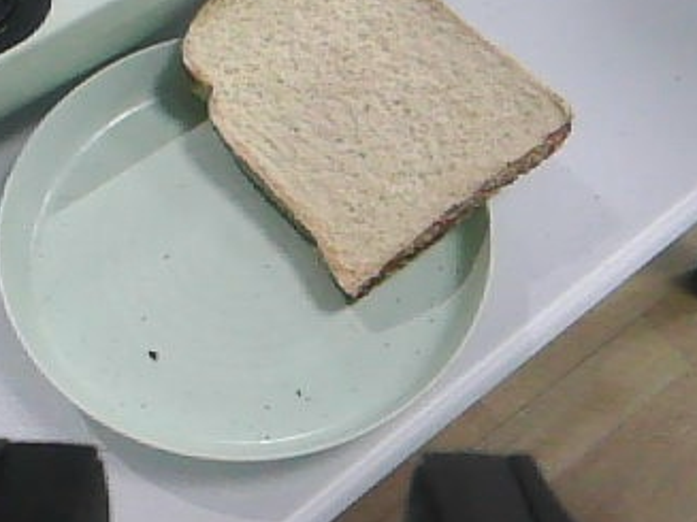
> Between the spot at [610, 518] and the spot at [474, 295], what's closest to the camera?
The spot at [474, 295].
> What's the depth to the spot at [3, 388]? Report lengths in centimetres.
Approx. 37.4 cm.
> Guess how far the spot at [327, 439] is from the lens. Report lengths in centimetres.
Approx. 36.7 cm.
